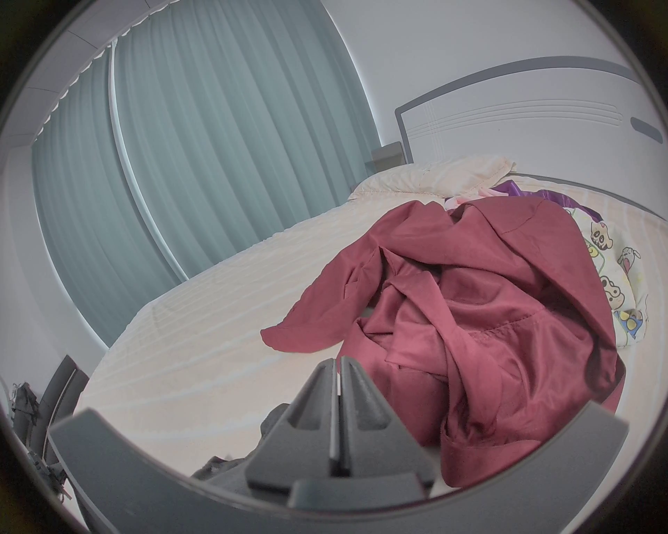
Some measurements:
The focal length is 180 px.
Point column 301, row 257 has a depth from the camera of 51.1 cm.
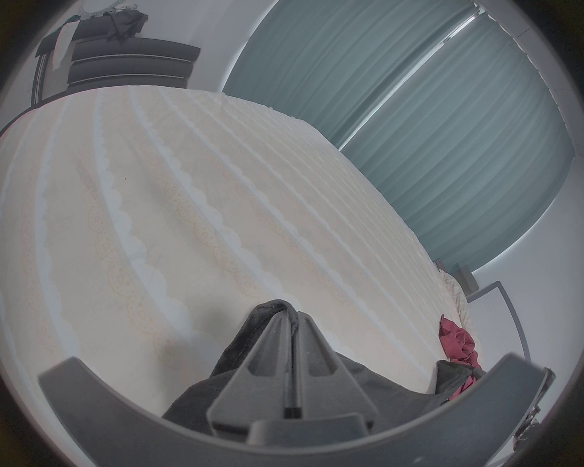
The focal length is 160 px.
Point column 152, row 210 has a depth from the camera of 11.0 cm.
